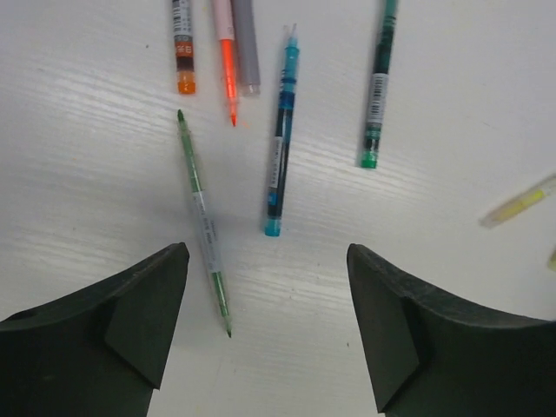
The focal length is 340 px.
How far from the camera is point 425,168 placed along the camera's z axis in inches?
9.23

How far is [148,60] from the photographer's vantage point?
0.179m

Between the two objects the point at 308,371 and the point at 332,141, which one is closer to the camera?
the point at 332,141

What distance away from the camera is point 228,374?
0.718ft

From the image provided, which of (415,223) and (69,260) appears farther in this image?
(415,223)

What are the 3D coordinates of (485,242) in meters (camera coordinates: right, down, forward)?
(0.157, 0.023, 0.259)

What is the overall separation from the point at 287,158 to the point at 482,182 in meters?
0.153

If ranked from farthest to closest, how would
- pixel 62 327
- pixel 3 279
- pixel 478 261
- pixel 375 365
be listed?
1. pixel 478 261
2. pixel 3 279
3. pixel 375 365
4. pixel 62 327

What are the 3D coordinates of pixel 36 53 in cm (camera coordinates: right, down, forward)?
(-11.9, -7.8, 16.5)

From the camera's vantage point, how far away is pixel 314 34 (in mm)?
200

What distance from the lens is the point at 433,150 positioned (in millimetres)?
234

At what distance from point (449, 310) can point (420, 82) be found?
0.191 meters

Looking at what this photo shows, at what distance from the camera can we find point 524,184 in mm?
260

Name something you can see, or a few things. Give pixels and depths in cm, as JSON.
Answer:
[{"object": "dark green pen", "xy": [377, 87], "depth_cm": 21.0}, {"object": "blue pen", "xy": [280, 143], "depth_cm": 19.9}, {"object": "thin green pen", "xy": [201, 221], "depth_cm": 19.9}]

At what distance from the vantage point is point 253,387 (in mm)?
225

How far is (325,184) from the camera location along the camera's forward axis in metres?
0.217

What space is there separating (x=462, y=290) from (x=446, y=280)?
1.9 centimetres

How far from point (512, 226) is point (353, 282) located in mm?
192
